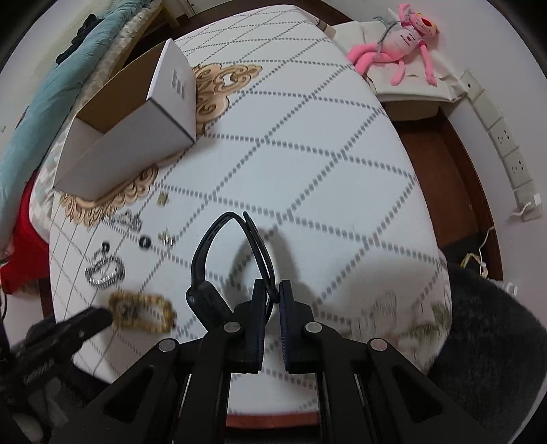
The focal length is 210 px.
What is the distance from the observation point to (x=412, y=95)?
0.375m

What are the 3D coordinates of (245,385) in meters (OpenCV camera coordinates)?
(-0.020, 0.121, 0.133)

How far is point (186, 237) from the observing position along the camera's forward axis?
16.2 centimetres

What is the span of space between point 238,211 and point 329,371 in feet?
0.413

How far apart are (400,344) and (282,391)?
0.308 feet

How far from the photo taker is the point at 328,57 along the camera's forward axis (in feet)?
0.533

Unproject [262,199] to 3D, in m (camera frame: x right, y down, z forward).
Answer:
(-0.007, -0.024, 0.153)

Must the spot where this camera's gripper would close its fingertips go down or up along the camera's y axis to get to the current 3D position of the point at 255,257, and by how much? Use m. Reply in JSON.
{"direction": "up", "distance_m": 0.020}

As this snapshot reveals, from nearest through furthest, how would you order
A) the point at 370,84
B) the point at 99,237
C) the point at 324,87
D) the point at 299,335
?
the point at 299,335 → the point at 324,87 → the point at 99,237 → the point at 370,84

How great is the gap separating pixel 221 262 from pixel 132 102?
0.805ft

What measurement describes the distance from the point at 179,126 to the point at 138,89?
13.1 centimetres

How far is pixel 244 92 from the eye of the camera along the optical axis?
0.571 feet

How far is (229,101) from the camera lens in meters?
0.176

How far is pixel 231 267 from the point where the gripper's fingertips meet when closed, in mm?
38

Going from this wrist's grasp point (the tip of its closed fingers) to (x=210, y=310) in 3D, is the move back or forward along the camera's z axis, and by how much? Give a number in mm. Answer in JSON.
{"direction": "back", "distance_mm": 22}

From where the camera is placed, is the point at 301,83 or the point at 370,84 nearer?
the point at 301,83

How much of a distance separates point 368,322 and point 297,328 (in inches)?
3.07

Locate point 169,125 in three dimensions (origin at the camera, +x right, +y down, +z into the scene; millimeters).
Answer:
(-84, -87, 142)

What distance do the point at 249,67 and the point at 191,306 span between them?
0.236 metres

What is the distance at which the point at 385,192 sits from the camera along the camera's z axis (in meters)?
0.134

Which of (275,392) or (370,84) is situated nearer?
(275,392)

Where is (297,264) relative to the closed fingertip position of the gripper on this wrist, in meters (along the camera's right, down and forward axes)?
(0.016, -0.015, 0.011)

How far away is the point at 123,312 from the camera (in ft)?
0.548

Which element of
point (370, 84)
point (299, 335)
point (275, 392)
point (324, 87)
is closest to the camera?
point (299, 335)

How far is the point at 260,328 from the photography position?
7.5 centimetres

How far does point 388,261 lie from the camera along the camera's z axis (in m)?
0.127

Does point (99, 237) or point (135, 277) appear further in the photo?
point (99, 237)
